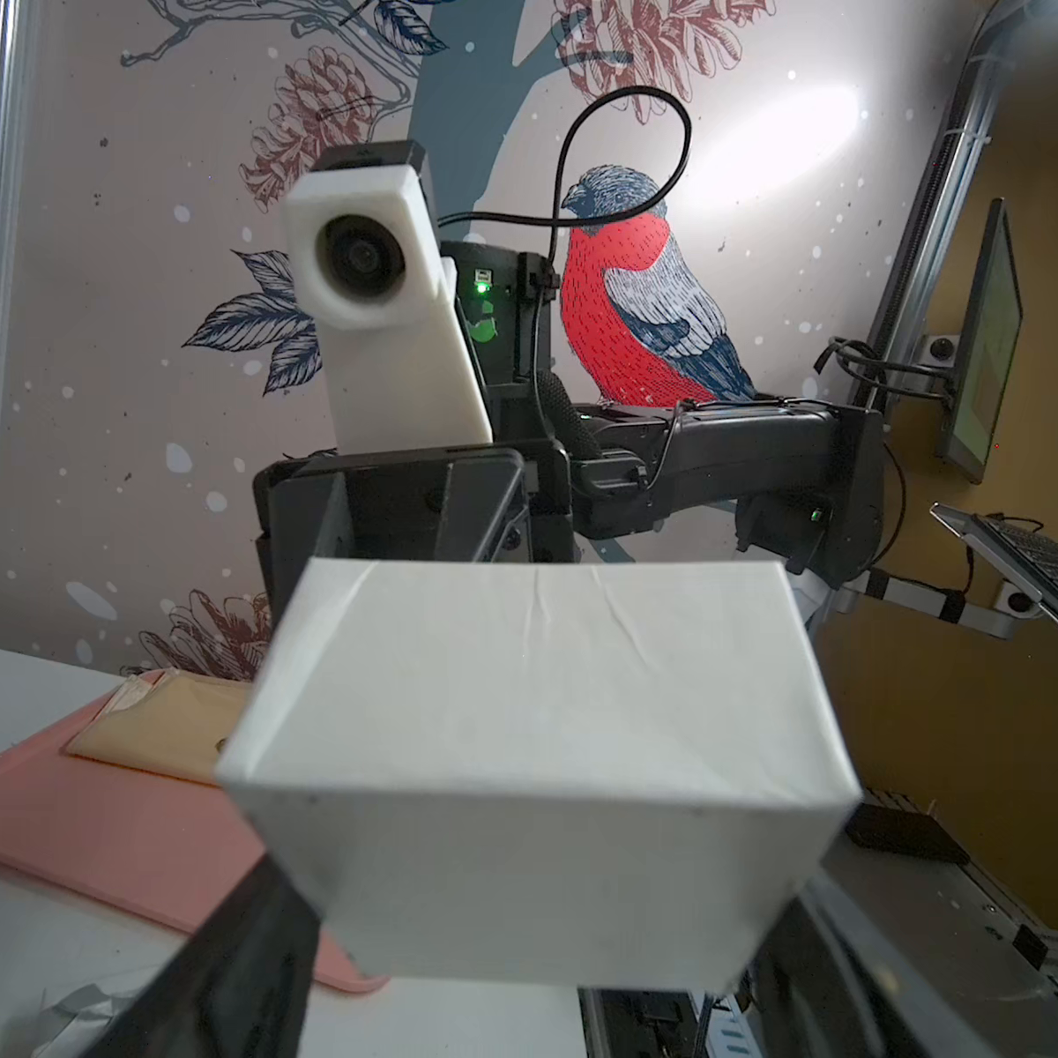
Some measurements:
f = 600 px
the white box est. width (m): 0.071
the white box range from camera (m): 0.066
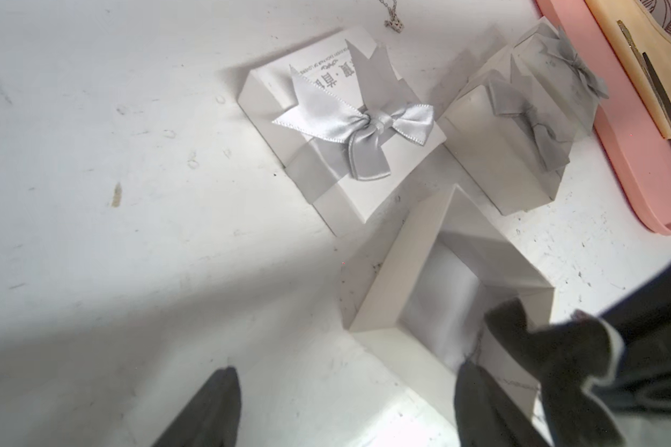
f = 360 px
the bow-topped jewelry box near (340,117) est. width (m): 0.071
the bow-topped jewelry box near (340,117) range from camera (m): 0.154
